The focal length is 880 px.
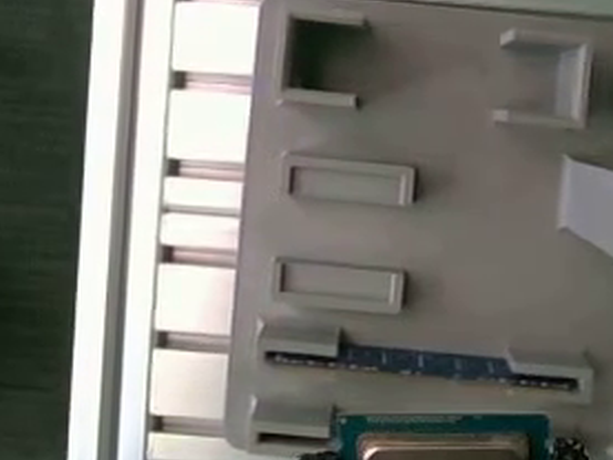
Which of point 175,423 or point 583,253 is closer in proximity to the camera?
point 583,253

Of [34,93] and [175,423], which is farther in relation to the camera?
[34,93]

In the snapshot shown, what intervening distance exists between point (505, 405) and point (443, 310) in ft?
0.171

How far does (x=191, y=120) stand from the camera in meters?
0.404

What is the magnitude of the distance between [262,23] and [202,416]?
0.185 metres

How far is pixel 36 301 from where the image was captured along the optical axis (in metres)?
1.310

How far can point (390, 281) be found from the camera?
38.8cm

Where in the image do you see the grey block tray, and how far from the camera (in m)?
(461, 200), 0.391 m

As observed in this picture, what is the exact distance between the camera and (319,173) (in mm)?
386

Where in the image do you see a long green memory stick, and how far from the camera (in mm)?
(430, 359), 394 mm

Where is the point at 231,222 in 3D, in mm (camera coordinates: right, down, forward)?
(-34, -4, 408)

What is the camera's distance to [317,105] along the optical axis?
35.2cm

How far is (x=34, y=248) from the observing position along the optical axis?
1300 mm

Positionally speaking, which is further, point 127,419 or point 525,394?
point 127,419

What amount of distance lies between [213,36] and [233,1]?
0.061ft

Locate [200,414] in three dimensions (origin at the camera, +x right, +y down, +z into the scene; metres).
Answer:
(-0.048, 0.085, 0.424)

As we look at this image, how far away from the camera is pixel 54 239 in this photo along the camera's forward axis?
1.295m

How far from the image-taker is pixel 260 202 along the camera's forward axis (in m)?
0.398
